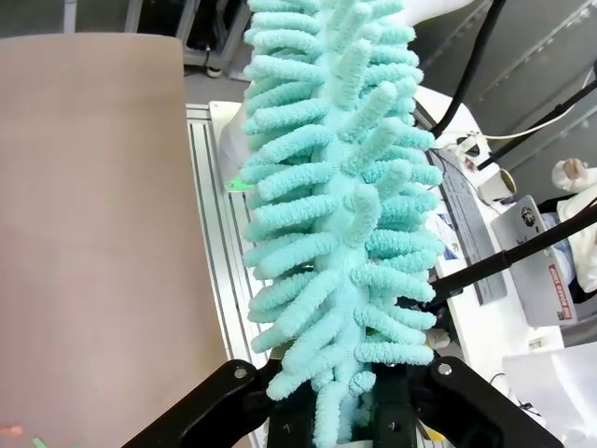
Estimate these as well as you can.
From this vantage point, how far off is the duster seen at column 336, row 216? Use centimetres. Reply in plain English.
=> The range from the camera to the duster seen at column 336, row 216 is 11.8 centimetres.
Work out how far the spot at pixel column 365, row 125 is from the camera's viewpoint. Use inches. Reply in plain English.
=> The spot at pixel column 365, row 125 sits 4.7 inches from the camera.
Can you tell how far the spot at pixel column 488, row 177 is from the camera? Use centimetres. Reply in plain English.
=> The spot at pixel column 488, row 177 is at a depth of 97.9 centimetres.
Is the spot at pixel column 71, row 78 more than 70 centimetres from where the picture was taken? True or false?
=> false
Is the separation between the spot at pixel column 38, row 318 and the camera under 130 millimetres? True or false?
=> false
